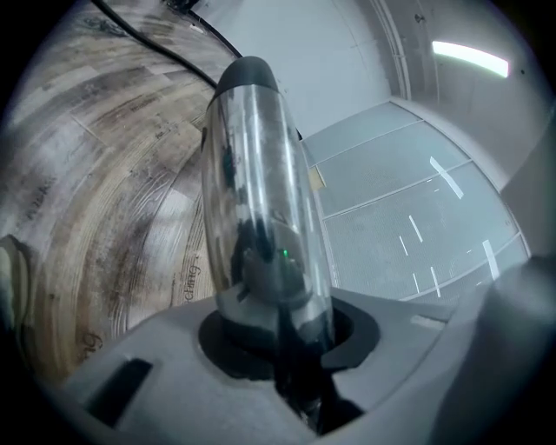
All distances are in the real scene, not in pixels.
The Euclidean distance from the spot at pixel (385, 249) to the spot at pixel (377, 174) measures 3.2 feet.
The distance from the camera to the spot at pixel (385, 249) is 3.5 feet.
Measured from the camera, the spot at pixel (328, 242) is 4.8 feet away.
